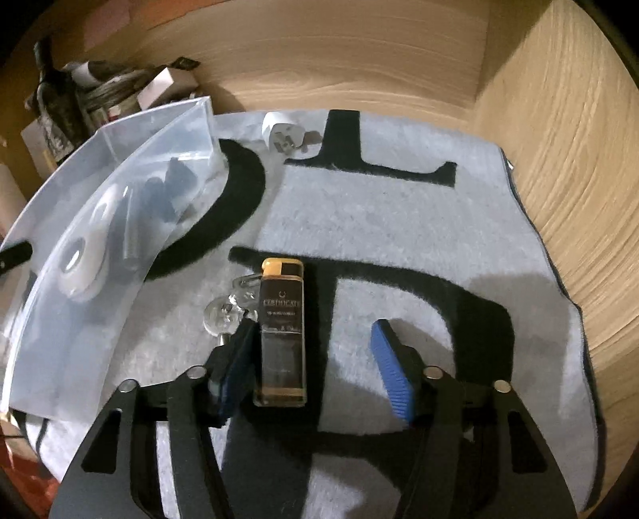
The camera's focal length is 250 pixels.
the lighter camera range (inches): 4
